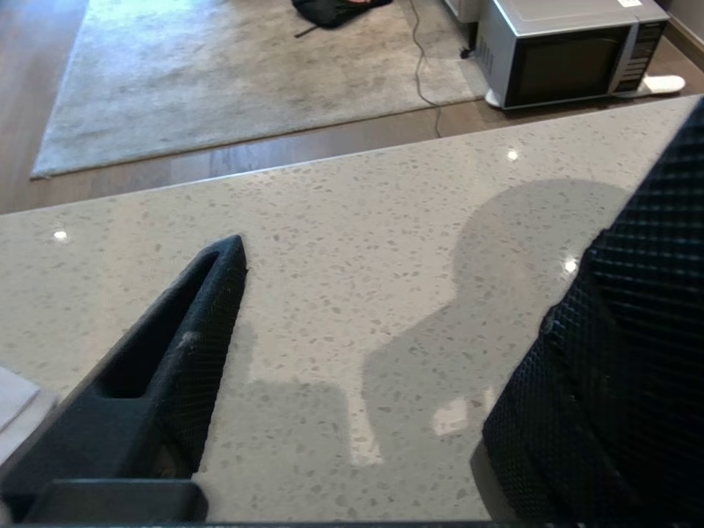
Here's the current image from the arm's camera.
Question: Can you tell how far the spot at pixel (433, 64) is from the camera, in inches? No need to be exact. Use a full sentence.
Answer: Relative to the camera, the spot at pixel (433, 64) sits at a depth of 68 inches.

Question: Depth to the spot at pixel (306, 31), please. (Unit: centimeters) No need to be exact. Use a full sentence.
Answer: The camera is separated from the spot at pixel (306, 31) by 197 centimeters.

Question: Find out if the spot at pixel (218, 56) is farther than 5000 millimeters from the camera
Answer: no

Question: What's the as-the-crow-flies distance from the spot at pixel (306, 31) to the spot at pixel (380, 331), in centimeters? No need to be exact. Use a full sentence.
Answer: The segment joining the spot at pixel (306, 31) and the spot at pixel (380, 331) has a length of 202 centimeters.

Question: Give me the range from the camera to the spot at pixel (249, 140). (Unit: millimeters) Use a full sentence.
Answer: The camera sees the spot at pixel (249, 140) at a depth of 1656 millimeters.

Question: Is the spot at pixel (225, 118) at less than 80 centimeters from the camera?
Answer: no

